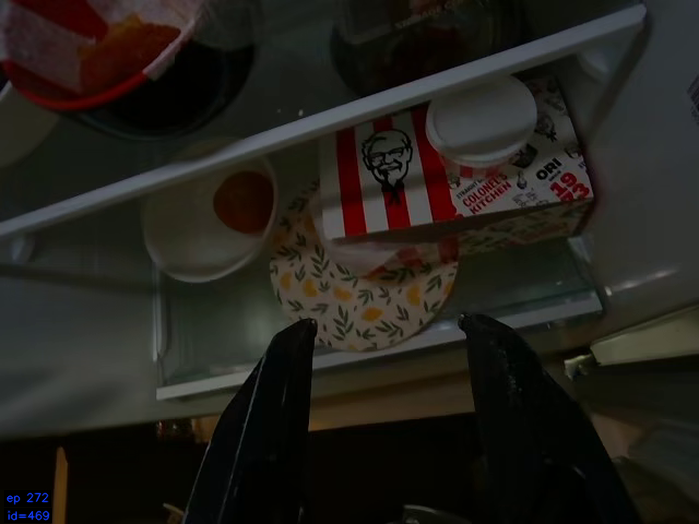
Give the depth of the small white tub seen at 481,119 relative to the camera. 291mm.
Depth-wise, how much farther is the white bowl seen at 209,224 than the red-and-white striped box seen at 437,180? 154mm.
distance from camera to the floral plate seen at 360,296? 411mm.
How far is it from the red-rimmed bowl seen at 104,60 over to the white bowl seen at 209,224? 252mm.
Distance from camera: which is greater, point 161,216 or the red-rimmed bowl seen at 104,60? Point 161,216.
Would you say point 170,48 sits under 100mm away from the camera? No.
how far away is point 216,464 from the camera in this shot 69mm.
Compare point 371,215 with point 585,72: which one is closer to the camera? Point 585,72.
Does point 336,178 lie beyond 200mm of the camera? Yes.
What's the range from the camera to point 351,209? 321mm.
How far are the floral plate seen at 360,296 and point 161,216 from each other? 225mm.
